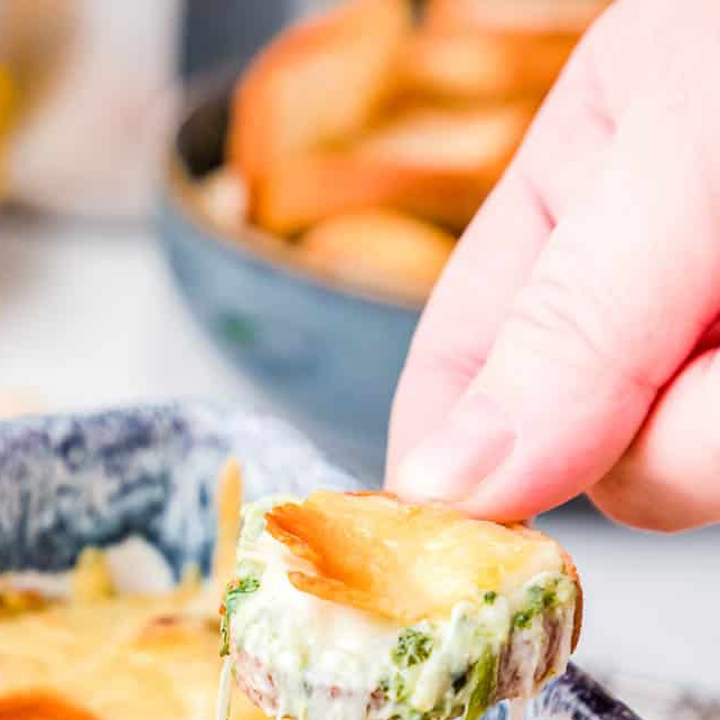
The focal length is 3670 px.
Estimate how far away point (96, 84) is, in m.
0.766
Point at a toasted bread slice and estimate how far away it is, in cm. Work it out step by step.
Location: (394, 607)
Edge pixels: (228, 599), (579, 619)
Size in pixels = sqrt((579 - 228)^2 + (619 - 599)^2) = 352 px
Physical size: about 4.2 cm
Distance = focal length * physical size / size in pixels = 3670 * 4.2 / 352 = 43.8 cm
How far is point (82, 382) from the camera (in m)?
0.734
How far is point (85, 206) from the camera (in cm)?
79.4
